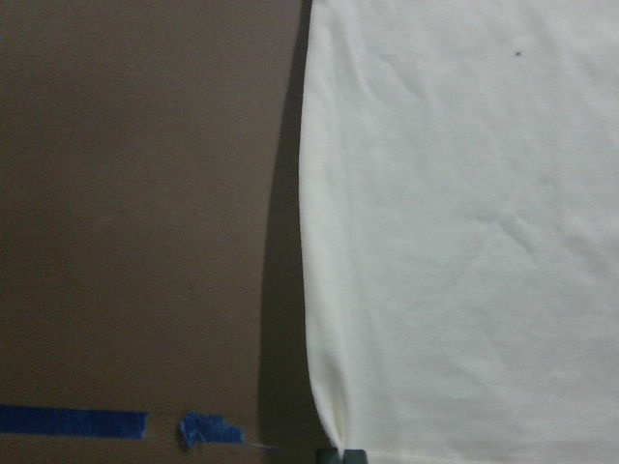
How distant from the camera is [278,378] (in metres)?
0.183

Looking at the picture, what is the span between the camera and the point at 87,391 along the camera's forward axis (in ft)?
0.570

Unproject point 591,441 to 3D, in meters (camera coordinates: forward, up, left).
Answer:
(0.195, -0.090, -0.123)

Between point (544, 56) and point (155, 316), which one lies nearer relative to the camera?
point (155, 316)

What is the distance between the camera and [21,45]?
184mm

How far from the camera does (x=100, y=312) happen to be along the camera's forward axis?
0.177 m

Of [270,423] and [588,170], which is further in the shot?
[588,170]

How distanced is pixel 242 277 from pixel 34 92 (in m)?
0.113

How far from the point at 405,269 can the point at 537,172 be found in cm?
7.7

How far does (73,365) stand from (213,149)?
0.102 meters

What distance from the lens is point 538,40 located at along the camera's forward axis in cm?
21.2

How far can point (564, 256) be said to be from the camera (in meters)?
0.202

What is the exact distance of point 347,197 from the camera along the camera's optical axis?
0.631ft

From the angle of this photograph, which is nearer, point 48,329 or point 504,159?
point 48,329

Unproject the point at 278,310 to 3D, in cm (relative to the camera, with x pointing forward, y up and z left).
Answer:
(18.5, -3.1, 1.3)

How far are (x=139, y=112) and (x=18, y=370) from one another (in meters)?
0.112

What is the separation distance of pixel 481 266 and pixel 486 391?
0.053m

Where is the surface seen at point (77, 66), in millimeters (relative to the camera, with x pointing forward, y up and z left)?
(186, 70, 96)

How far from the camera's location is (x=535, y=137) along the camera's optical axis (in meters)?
0.206

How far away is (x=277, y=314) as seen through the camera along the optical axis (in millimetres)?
185

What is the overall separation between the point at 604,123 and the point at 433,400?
0.498 feet
